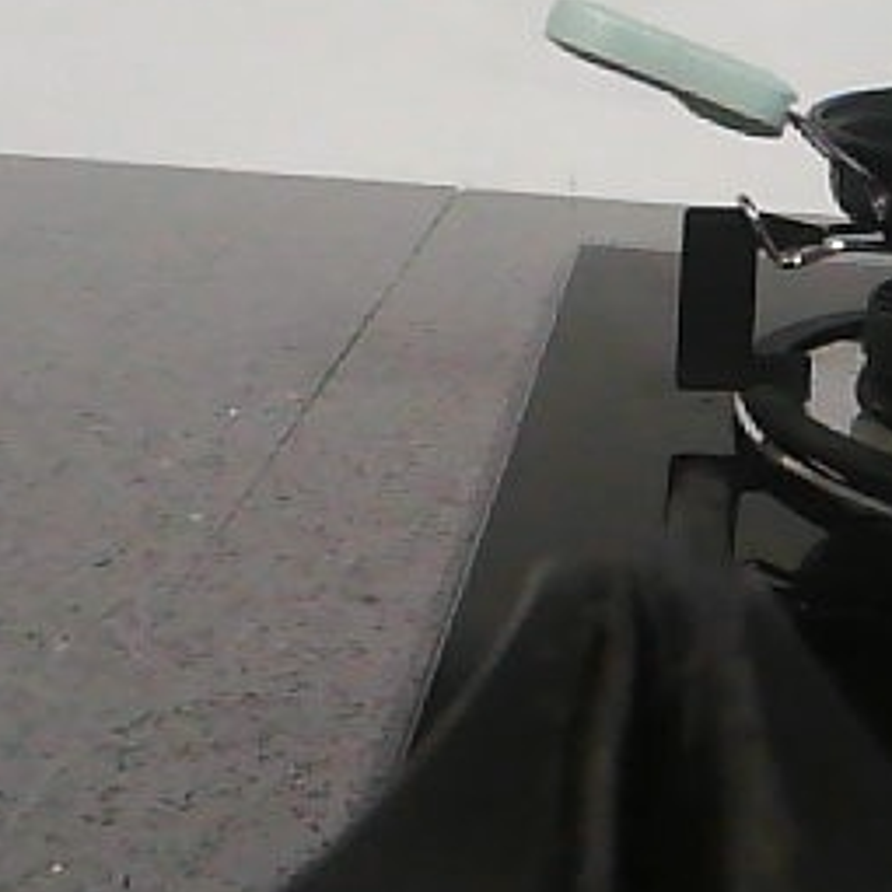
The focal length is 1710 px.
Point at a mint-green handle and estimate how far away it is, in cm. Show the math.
Location: (669, 64)
Opposite edges: (545, 19), (792, 118)
Apparent size = √((792 - 545)² + (118 - 19)²) = 266 px
Physical size ≈ 6.0 cm
Distance = focal length · physical size / apparent size = 1710 · 6.0 / 266 = 38.6 cm
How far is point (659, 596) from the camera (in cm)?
12.1
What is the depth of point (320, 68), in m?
0.74
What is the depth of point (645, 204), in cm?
75.2
